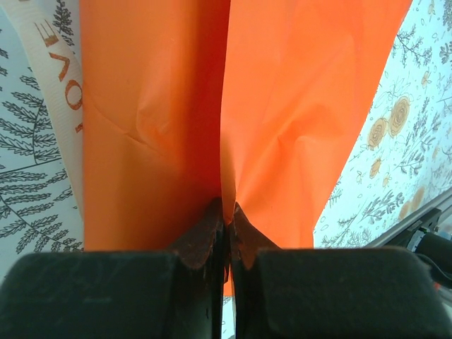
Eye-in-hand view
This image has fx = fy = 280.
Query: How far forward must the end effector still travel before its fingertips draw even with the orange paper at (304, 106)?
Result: Approximately 5.4 centimeters
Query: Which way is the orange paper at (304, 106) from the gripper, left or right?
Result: Right
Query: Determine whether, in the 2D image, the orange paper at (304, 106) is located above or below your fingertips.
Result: Above
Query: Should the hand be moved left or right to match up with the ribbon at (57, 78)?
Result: Left
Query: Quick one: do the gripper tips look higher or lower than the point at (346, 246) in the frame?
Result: Higher
